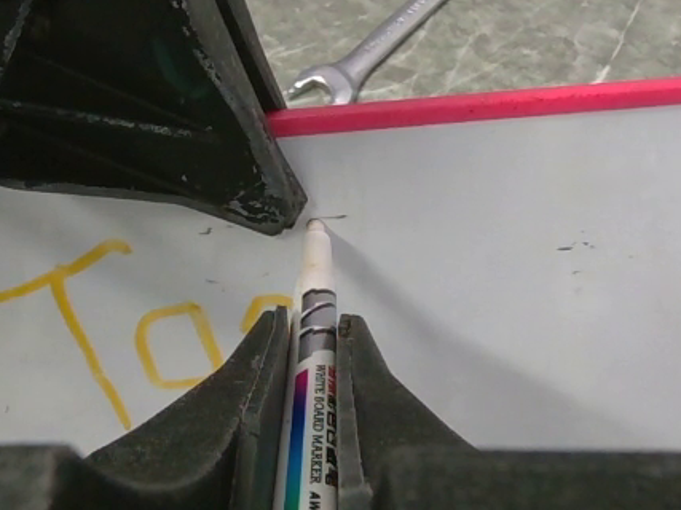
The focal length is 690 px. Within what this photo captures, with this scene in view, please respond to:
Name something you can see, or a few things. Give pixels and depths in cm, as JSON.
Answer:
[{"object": "marker", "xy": [311, 281], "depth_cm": 15.6}]

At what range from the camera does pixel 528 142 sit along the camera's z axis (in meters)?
0.177

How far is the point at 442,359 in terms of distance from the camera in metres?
0.215

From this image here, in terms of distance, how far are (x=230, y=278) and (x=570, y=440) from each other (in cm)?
13.0

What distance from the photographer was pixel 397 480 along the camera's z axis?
0.035m

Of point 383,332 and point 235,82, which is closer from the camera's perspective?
point 235,82

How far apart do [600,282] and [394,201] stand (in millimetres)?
68

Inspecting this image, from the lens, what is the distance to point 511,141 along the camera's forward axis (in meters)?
0.177

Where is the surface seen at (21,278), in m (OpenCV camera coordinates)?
(-0.089, 0.006, 0.193)

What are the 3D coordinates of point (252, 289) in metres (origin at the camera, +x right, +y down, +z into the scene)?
(-0.025, 0.010, 0.198)

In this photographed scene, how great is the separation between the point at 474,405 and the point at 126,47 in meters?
0.154

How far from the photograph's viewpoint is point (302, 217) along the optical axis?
18.7cm

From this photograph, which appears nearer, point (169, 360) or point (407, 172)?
point (407, 172)

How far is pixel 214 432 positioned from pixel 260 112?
90 millimetres

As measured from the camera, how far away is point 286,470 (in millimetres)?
107

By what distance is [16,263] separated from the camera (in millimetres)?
190

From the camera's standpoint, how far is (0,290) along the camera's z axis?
19.4 cm

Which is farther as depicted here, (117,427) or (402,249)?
(117,427)
